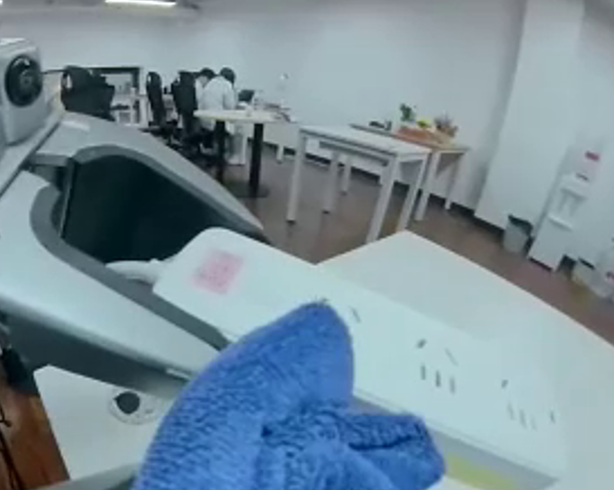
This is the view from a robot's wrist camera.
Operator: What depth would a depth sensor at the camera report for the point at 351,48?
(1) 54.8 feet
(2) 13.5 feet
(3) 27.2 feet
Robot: (2)
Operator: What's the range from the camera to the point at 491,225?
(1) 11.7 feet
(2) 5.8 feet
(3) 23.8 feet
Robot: (1)
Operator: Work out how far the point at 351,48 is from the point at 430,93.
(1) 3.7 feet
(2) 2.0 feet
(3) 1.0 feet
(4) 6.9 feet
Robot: (1)
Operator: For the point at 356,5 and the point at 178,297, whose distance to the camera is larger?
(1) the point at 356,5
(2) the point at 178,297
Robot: (1)
